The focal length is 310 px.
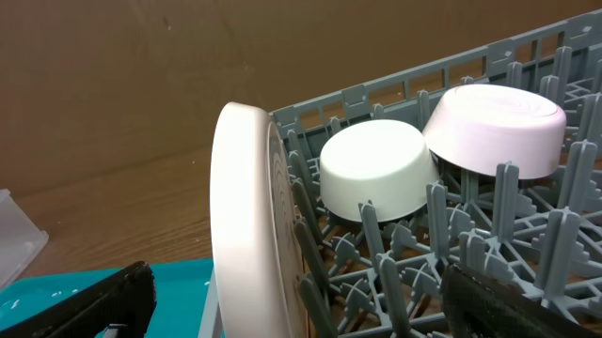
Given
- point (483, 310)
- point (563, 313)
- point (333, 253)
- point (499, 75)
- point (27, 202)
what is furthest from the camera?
point (27, 202)

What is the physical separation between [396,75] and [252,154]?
1.010 feet

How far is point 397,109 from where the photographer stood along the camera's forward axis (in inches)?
16.07

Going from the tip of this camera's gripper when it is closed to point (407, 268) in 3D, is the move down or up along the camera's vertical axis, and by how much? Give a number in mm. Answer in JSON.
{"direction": "down", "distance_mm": 47}

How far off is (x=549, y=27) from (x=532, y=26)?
211 mm

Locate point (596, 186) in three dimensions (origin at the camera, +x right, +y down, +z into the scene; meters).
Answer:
(0.277, 0.017, 0.281)

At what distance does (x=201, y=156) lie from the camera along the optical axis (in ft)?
2.044

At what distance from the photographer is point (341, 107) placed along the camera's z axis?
41.4 cm

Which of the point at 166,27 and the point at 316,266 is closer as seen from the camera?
the point at 316,266

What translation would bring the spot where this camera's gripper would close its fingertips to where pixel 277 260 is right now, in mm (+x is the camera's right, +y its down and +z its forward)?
(-9, 5, 36)

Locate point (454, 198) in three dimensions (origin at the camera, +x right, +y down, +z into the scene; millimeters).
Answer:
(159, 31, 309)

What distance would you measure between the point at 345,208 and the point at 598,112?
0.222 meters

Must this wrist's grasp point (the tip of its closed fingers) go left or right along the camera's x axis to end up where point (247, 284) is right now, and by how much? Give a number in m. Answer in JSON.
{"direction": "left", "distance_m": 0.020}

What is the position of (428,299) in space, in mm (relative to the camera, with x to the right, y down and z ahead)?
(104, 105, 241)

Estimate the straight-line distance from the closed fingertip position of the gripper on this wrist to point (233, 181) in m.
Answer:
0.059

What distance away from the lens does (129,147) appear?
0.674 m

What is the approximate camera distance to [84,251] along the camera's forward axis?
466 mm

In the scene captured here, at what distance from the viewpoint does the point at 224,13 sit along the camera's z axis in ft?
1.726

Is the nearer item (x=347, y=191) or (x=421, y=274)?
(x=421, y=274)

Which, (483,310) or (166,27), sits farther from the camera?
(166,27)

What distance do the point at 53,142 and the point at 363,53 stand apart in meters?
0.693

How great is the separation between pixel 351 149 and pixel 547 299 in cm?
18.1

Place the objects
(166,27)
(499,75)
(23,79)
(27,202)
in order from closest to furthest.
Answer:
(499,75), (166,27), (23,79), (27,202)

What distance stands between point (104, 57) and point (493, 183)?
2.167ft

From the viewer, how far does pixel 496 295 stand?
0.071 m

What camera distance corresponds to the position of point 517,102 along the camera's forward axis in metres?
0.270

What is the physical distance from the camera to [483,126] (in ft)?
0.824
